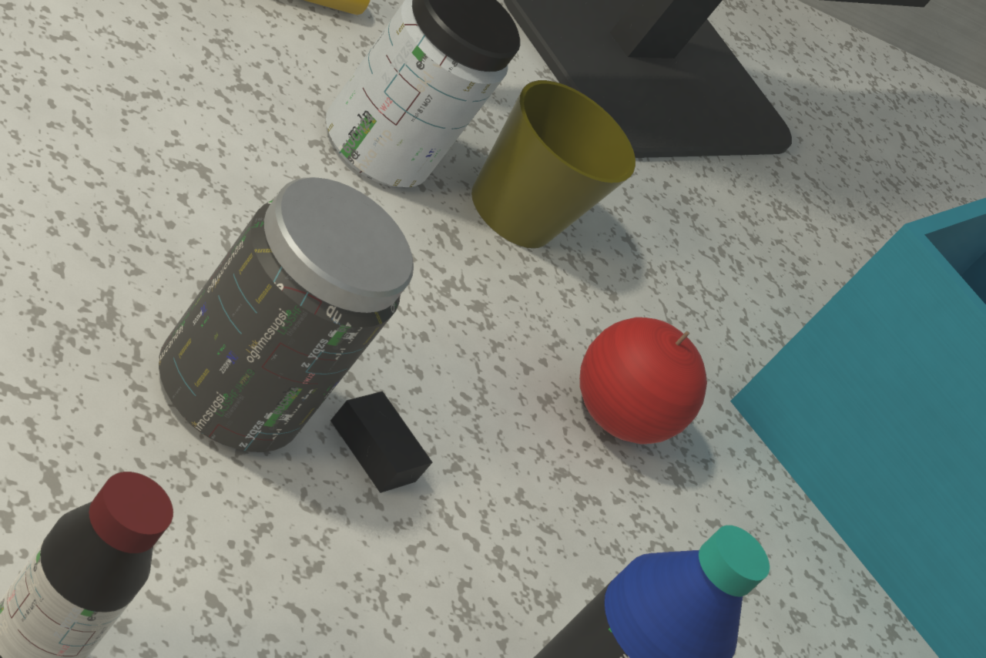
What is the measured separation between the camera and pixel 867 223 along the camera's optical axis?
155.7 cm

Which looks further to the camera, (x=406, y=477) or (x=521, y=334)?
(x=521, y=334)

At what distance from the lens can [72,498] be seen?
3.069 feet

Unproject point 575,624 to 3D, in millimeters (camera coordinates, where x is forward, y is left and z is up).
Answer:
(963, -39, -139)

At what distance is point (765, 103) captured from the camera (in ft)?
5.148

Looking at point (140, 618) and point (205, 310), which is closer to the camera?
point (140, 618)

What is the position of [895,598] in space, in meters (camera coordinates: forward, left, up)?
(1.245, -0.244, -0.163)

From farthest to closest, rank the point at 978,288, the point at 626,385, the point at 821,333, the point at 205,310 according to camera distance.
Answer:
the point at 978,288 > the point at 821,333 > the point at 626,385 > the point at 205,310

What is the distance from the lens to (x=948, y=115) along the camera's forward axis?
5.821ft

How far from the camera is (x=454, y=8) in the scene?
118.0cm

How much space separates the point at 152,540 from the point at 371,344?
345mm

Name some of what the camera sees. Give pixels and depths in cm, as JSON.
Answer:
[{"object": "bottle", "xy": [85, 572], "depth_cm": 80.1}, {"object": "cup", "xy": [539, 179], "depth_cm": 123.0}]

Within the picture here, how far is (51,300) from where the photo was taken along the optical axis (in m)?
1.012

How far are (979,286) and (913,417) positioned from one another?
0.199m

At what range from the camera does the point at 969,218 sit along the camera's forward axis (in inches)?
49.13

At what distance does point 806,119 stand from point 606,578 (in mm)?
616

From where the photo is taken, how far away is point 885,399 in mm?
1223

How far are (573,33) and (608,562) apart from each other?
48.9 cm
